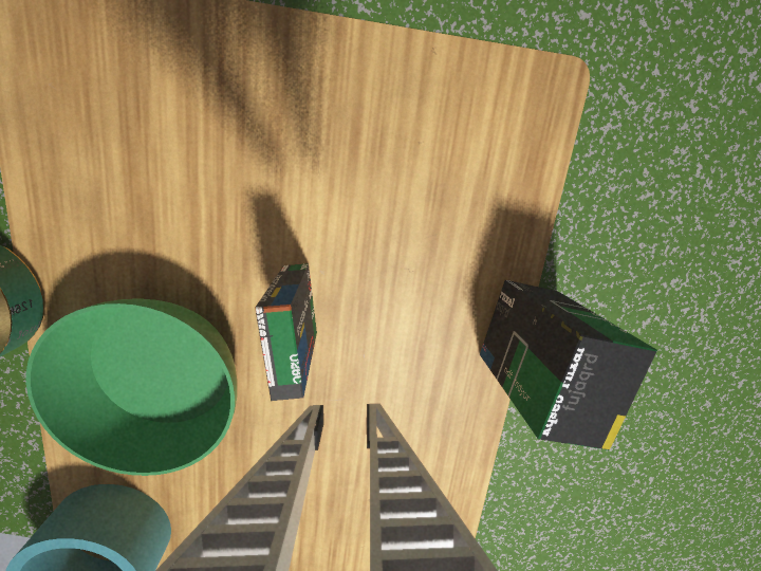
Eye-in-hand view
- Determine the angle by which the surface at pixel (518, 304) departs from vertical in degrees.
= 0
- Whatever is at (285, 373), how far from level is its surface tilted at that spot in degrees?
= 0
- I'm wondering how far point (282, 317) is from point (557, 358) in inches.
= 5.8
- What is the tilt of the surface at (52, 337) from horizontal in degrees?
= 80
